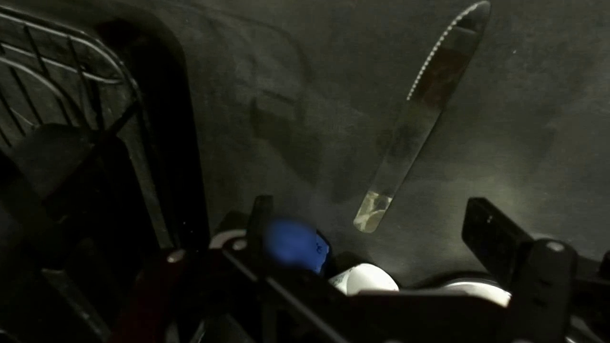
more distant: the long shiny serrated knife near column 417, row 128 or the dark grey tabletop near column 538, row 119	the long shiny serrated knife
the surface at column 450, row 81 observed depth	16.3 cm
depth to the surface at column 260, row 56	19.0 cm
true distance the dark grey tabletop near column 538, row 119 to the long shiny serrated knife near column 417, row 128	5.4 cm
